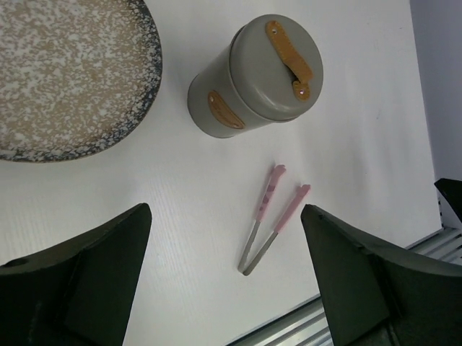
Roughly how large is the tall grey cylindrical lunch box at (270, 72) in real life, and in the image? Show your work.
Actual size ≈ 17.5 cm
Edges: (212, 135), (307, 34)
Size in the image = √((307 - 212)² + (135 - 34)²) = 139 px
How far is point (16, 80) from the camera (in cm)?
30.5
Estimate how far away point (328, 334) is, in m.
0.510
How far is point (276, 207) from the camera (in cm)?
46.5
